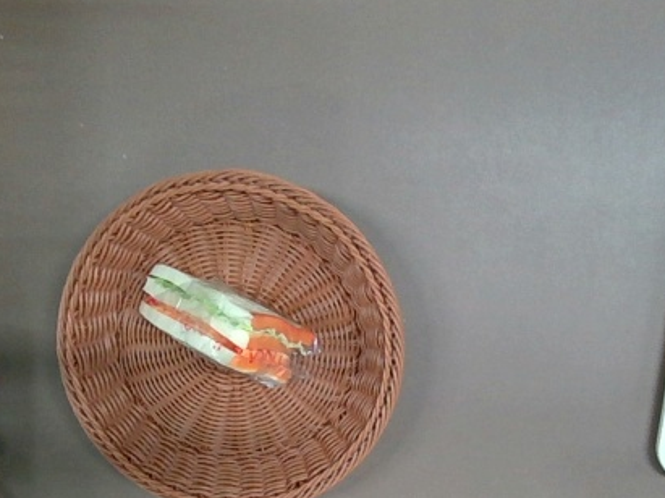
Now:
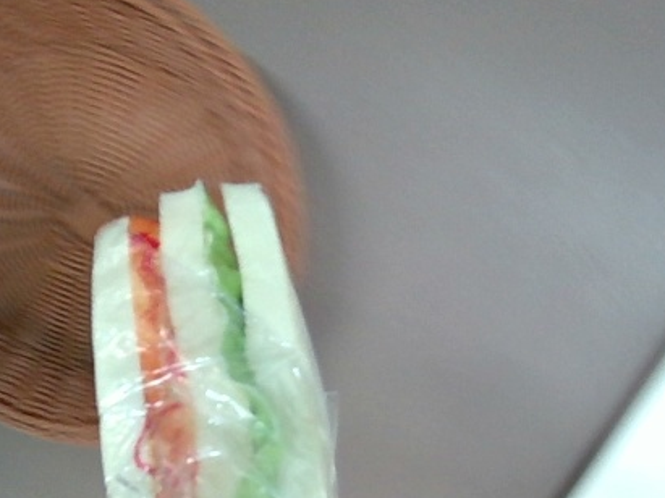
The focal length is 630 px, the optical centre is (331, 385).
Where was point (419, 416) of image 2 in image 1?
[526, 381]
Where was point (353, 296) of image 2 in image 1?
[440, 315]
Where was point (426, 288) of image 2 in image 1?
[490, 286]
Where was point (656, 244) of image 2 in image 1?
[641, 182]
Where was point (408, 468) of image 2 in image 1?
[535, 423]
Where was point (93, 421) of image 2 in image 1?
[297, 485]
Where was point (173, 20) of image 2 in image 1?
[254, 186]
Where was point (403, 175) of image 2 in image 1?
[440, 216]
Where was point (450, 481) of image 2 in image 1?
[571, 419]
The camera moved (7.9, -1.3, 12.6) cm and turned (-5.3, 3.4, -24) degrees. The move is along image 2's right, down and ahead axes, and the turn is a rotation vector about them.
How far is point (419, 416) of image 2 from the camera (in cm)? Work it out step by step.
Same point in image 1: (526, 381)
Lens distortion: small
With the camera's turn undone = (526, 381) rotated by (5.3, -3.4, 24) degrees = (484, 396)
Shift in x = 484 - 419 = 65 px
Pixels from centre = 484 - 331 = 153 px
Depth = (focal length × move right - pixels from centre × move ahead) / shift = (630 × 7.9 - 153 × 12.6) / 65 = (4977 - 1927.8) / 65 = 3049.2 / 65 = 46.9 cm
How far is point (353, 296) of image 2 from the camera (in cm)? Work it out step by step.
Same point in image 1: (440, 315)
Lens distortion: small
With the camera's turn undone = (440, 315) rotated by (5.3, -3.4, 24) degrees = (435, 301)
Shift in x = 435 - 353 = 82 px
Pixels from centre = 435 - 331 = 104 px
Depth = (focal length × move right - pixels from centre × move ahead) / shift = (630 × 7.9 - 104 × 12.6) / 82 = (4977 - 1310.4) / 82 = 3666.6 / 82 = 44.7 cm
